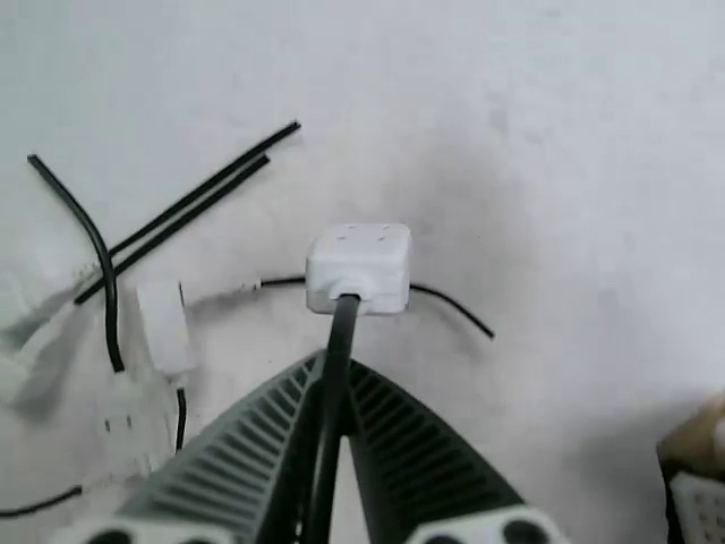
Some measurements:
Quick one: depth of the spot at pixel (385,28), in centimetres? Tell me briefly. Its depth is about 26.9 cm.
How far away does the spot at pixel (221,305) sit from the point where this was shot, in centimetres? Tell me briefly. Close to 27.9 cm.
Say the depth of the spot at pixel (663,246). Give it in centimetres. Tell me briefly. Its depth is about 26.5 cm.
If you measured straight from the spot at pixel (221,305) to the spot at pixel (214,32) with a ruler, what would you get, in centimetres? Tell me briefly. ~14.6 cm
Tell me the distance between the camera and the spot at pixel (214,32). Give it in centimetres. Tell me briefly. Approximately 27.3 cm.
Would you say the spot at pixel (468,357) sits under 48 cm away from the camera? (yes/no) yes
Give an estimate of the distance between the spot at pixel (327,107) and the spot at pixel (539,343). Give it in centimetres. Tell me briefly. roughly 16.8 cm
